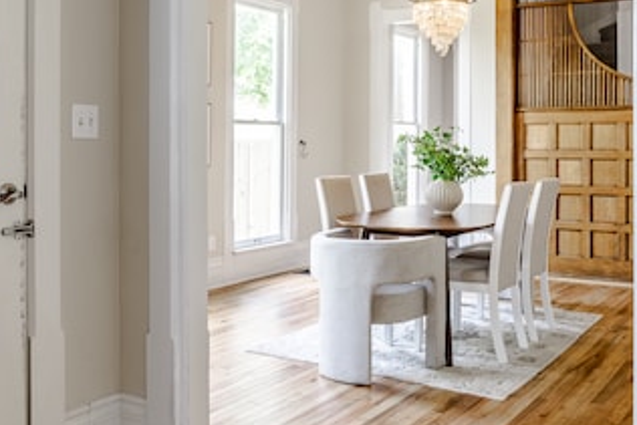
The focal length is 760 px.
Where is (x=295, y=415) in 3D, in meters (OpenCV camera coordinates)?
(-0.10, 0.86, 3.33)

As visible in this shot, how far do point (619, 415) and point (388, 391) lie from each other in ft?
3.29

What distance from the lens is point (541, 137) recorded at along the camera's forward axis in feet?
21.2

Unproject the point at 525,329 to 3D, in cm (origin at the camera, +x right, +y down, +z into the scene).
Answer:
(122, 68, 458)

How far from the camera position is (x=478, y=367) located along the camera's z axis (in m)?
4.01

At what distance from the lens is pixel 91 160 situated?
2.67m

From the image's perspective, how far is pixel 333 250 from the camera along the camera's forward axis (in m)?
3.71

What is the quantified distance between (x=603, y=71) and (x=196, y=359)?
4670 millimetres

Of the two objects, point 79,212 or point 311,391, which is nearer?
point 79,212

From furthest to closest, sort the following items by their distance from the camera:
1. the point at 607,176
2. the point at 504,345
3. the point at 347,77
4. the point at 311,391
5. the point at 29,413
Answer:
the point at 347,77 → the point at 607,176 → the point at 504,345 → the point at 311,391 → the point at 29,413

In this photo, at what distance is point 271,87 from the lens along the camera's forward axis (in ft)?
21.3

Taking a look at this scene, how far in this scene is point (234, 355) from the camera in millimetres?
4190

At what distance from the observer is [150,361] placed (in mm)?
2741

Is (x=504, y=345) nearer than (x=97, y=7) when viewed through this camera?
No

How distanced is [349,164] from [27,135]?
16.6 feet

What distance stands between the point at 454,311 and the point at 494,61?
2849 millimetres

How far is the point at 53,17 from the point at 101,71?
287 mm

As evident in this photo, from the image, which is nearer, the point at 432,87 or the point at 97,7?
the point at 97,7

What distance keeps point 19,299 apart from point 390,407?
5.62 ft

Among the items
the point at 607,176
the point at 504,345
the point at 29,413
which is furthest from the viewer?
the point at 607,176

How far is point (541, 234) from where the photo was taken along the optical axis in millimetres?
4473

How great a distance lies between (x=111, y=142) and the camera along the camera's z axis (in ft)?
9.01

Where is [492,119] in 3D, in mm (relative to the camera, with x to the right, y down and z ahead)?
(1524, -818, 6599)
